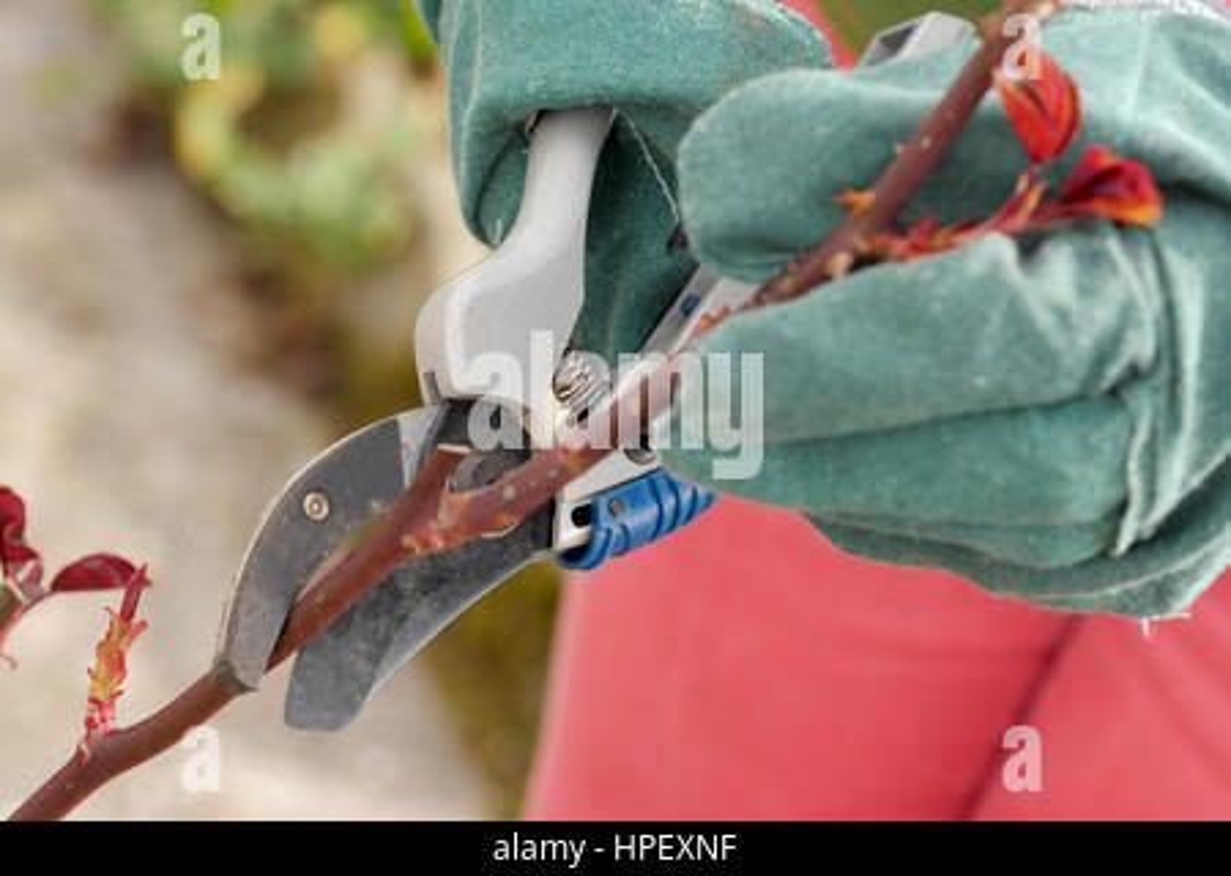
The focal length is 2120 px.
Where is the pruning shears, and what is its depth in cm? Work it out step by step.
Location: (455, 409)
Endpoints: (253, 688), (931, 15)
Span in the image = √((931 - 253)² + (688 - 15)²) = 955 px
Real span ≈ 19.7 cm
Depth = focal length · real span / span in the image = 2120 · 19.7 / 955 = 43.7 cm
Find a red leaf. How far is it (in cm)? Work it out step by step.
Location: (113, 663)
Endpoints: (86, 756), (140, 568)
Span in the image = √((140 - 86)² + (756 - 568)²) = 196 px
Real span ≈ 3.6 cm
Depth = focal length · real span / span in the image = 2120 · 3.6 / 196 = 38.9 cm
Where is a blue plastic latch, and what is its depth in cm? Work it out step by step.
Location: (636, 518)
Endpoints: (559, 559), (696, 485)
Span in the image = √((696 - 559)² + (559 - 485)²) = 156 px
Real span ≈ 3.4 cm
Depth = focal length · real span / span in the image = 2120 · 3.4 / 156 = 46.2 cm
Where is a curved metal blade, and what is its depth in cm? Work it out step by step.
Location: (408, 606)
Endpoints: (296, 726), (523, 455)
Span in the image = √((523 - 296)² + (726 - 455)²) = 354 px
Real span ≈ 7.4 cm
Depth = focal length · real span / span in the image = 2120 · 7.4 / 354 = 44.3 cm
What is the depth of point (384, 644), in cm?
44.0
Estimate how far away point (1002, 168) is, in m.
0.387
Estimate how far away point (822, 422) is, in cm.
38.4
